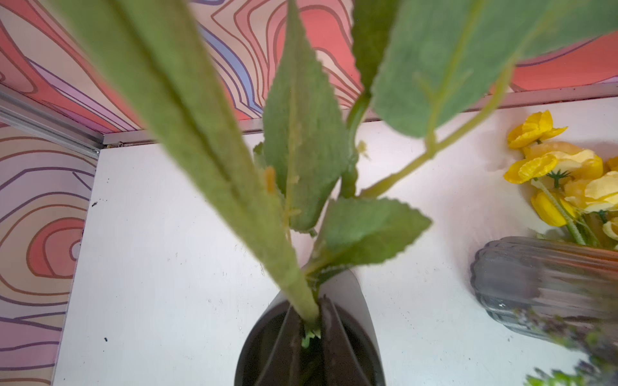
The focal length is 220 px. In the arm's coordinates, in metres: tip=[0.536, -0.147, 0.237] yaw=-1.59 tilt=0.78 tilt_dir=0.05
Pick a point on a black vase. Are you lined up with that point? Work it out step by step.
Black vase: pixel (280, 342)
Going straight down, the gripper lands at: (310, 311)
Error right in the image ≈ -0.008 m
Error up in the image ≈ -0.004 m
Image right, in the arm's axes = (cos(yaw), sin(yaw)) = (cos(-1.59), sin(-1.59)) = (-0.019, -1.000)
Image up, in the arm's axes = (-sin(yaw), cos(yaw)) = (1.000, -0.019)
Move = error right × image right + error up × image up = -0.008 × (-0.019, -1.000) + (-0.004) × (1.000, -0.019) = (-0.004, 0.008) m
Target = tip + move = (0.536, -0.147) + (-0.004, 0.008) = (0.532, -0.139) m
Distance to move = √((-0.004)² + 0.008²) = 0.009 m
Lined up (within 0.02 m)? 0.009 < 0.02, so yes
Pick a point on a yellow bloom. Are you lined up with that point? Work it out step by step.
Yellow bloom: pixel (537, 127)
Going straight down, the gripper lands at: (310, 311)
Error right in the image ≈ 0.299 m
Error up in the image ≈ 0.184 m
Image right, in the arm's axes = (cos(yaw), sin(yaw)) = (cos(-1.59), sin(-1.59)) = (-0.019, -1.000)
Image up, in the arm's axes = (-sin(yaw), cos(yaw)) = (1.000, -0.019)
Move = error right × image right + error up × image up = 0.299 × (-0.019, -1.000) + 0.184 × (1.000, -0.019) = (0.178, -0.302) m
Target = tip + move = (0.536, -0.147) + (0.178, -0.302) = (0.714, -0.449) m
Distance to move = √(0.178² + (-0.302)²) = 0.351 m
Lined up (within 0.02 m)? 0.351 ≥ 0.02, so no
